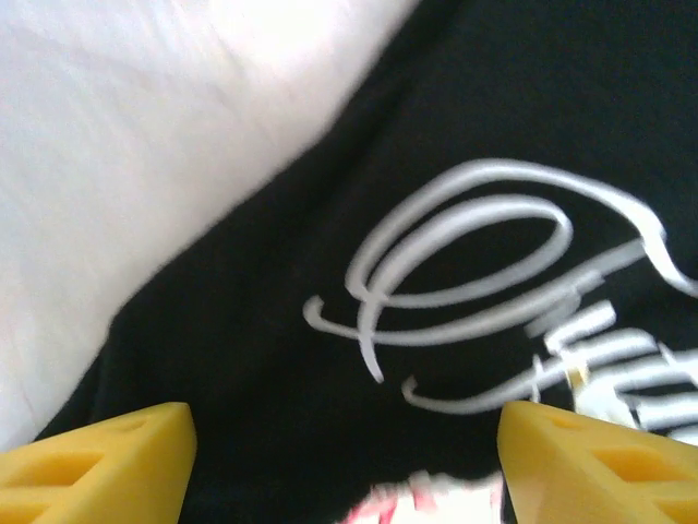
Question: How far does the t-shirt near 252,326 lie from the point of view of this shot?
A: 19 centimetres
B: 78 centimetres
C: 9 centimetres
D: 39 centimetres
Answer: C

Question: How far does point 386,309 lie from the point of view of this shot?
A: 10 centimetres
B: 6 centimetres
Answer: A

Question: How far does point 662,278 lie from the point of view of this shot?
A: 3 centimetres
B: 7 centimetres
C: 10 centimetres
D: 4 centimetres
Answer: C

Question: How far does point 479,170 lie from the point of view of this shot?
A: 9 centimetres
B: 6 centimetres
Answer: A

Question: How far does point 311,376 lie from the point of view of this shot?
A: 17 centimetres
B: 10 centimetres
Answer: B

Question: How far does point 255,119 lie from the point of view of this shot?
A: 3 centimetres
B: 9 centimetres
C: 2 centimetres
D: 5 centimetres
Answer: B

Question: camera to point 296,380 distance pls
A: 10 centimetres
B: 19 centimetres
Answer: A

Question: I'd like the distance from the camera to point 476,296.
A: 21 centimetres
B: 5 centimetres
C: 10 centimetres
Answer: C

